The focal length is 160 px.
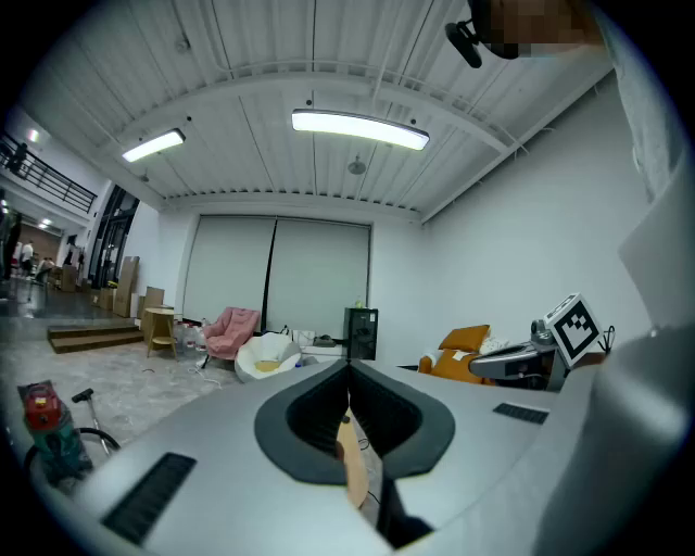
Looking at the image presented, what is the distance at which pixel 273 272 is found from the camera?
2.69m

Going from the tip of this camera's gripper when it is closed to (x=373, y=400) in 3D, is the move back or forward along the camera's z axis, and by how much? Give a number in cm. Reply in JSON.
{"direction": "back", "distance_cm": 3.0}

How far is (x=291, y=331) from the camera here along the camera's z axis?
247.8 cm

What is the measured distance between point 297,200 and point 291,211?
0.22 metres

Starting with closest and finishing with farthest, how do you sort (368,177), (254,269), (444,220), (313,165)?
1. (313,165)
2. (368,177)
3. (444,220)
4. (254,269)

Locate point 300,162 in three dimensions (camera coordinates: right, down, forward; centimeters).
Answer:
(-61.7, -161.4, 190.7)

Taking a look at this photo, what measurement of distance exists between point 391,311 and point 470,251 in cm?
148.9

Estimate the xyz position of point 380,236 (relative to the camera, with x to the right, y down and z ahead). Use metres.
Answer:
(0.617, -0.791, 2.814)

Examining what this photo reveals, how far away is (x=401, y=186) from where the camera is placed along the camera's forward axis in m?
2.28

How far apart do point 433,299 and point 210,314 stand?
12.831 ft

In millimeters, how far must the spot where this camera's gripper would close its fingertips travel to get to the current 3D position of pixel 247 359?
2286

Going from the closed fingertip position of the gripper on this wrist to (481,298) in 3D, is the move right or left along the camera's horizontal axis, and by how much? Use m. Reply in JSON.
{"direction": "right", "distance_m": 1.609}

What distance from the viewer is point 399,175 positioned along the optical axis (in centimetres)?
204.9

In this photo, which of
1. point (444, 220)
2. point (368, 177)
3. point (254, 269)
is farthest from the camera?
point (254, 269)

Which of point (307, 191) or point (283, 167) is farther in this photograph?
point (307, 191)

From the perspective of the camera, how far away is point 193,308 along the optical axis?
2.38 metres

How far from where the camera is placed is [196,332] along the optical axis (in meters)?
2.01

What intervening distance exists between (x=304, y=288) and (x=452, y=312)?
91.63 inches

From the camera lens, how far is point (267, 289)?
8.673 feet

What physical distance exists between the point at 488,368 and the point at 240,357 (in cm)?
234.5

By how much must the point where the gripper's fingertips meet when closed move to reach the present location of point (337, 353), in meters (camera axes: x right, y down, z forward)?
(-0.143, 1.102, 2.366)

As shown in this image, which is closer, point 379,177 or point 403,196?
point 379,177

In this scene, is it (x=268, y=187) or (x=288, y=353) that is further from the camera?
(x=268, y=187)

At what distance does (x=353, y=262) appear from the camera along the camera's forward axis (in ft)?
9.46

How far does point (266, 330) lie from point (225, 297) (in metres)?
0.97

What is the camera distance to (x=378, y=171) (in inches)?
79.68

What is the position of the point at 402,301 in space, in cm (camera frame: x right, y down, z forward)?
(95.6, 34.9, 267.9)
